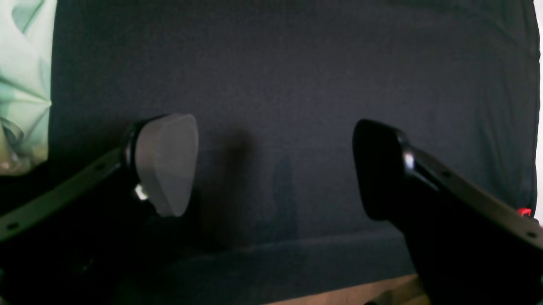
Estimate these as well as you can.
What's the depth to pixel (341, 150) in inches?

around 8.3 inches

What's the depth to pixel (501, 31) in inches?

around 10.7 inches

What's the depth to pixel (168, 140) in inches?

around 2.9 inches

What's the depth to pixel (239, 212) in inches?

around 7.3 inches

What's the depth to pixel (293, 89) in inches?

around 7.5 inches

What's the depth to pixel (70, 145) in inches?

around 5.7 inches

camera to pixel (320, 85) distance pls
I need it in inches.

around 7.8 inches

